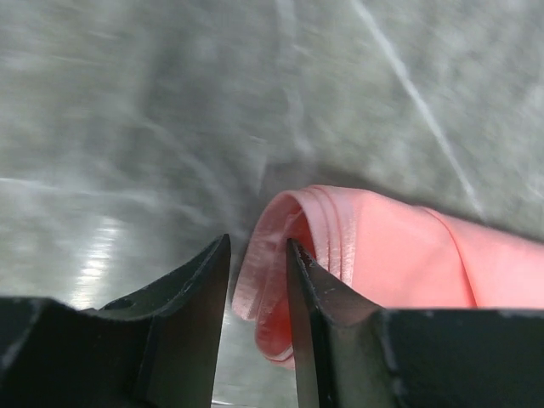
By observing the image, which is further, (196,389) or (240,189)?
(240,189)

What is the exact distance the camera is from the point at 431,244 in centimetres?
17.1

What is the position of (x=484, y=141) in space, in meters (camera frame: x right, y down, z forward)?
(0.115, -0.035, 0.178)

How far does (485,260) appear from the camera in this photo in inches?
7.13

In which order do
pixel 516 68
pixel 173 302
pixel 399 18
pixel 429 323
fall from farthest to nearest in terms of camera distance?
1. pixel 516 68
2. pixel 399 18
3. pixel 173 302
4. pixel 429 323

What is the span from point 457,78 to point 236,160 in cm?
11.7

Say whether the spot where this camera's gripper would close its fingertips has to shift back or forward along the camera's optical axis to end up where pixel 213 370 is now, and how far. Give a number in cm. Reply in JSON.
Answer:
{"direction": "back", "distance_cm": 3.3}

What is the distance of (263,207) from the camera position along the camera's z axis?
153 mm

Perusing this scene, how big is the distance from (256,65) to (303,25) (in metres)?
0.026

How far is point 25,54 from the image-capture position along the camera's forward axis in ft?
0.374

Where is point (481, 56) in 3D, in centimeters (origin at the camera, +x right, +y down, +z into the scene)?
(10.5, -7.4, 16.4)

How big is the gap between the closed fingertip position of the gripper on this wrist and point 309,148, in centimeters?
5.0

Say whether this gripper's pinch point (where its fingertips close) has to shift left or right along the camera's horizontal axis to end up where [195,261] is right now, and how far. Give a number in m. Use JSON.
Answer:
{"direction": "left", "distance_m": 0.019}

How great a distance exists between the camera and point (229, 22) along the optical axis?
12.9 centimetres

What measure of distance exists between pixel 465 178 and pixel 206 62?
5.78 inches

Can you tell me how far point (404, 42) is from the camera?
0.494 ft

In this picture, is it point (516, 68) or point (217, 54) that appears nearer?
point (217, 54)

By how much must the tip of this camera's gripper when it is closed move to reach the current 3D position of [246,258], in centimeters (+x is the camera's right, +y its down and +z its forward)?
(-0.5, 0.6, 0.4)

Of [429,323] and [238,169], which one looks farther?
[238,169]

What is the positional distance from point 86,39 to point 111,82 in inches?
0.62

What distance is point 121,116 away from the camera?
0.127 meters

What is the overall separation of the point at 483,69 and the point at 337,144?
8.7 centimetres

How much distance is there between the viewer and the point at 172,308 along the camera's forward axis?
0.235ft

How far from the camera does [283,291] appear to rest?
0.153 meters

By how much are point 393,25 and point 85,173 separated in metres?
0.145

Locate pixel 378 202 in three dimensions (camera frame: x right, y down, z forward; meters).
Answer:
(0.050, -0.002, 0.156)

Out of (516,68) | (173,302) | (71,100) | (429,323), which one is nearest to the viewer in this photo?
(429,323)
